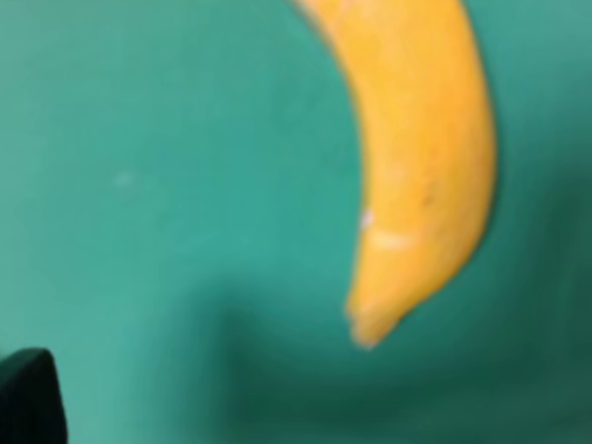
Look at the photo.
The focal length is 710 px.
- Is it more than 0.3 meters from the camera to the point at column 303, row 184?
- No.
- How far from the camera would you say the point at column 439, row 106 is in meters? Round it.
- 0.16 meters.
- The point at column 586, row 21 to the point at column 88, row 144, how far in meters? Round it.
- 0.13 meters.
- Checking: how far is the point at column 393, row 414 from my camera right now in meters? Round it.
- 0.20 meters.
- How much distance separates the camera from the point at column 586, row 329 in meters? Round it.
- 0.20 meters.
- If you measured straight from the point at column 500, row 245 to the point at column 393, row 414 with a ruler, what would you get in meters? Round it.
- 0.06 meters.
